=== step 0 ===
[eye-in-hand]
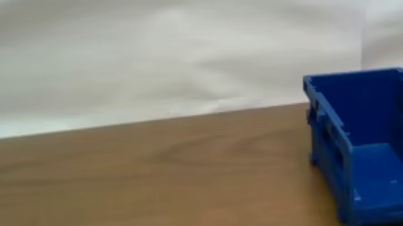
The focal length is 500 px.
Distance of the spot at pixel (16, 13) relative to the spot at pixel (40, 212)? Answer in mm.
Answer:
~234 mm
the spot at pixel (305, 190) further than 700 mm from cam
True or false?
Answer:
false
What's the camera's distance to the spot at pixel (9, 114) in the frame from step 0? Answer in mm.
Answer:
~631 mm
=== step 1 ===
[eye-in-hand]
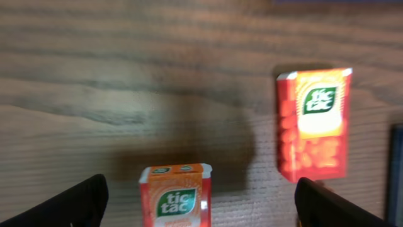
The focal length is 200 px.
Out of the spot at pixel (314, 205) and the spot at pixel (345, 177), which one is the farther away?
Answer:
the spot at pixel (345, 177)
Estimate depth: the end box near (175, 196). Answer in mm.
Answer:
~107 mm
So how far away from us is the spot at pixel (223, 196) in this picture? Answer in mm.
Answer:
~127 mm
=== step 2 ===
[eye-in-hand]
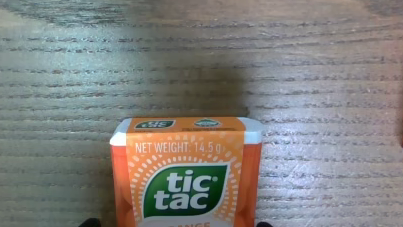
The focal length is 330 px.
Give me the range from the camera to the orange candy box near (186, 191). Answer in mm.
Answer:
~80 mm
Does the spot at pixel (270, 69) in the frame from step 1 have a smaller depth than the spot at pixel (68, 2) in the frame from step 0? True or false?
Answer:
true
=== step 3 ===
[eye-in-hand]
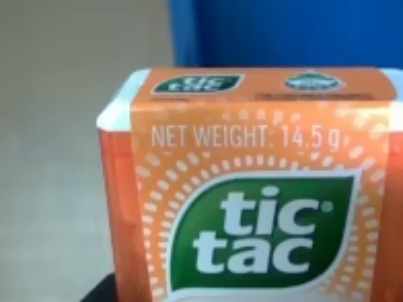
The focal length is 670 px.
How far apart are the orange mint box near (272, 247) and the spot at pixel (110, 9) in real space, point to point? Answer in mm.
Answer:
~213 mm
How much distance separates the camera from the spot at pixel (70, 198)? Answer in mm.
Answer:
~271 mm
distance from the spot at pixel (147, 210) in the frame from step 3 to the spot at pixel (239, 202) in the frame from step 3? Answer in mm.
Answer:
~10 mm
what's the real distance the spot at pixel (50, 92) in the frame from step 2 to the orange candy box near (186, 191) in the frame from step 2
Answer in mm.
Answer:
~47 mm
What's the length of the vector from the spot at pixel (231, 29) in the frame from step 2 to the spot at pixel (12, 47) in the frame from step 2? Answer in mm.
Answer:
~60 mm
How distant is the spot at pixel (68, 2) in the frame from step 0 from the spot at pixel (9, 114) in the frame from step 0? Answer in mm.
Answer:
~158 mm
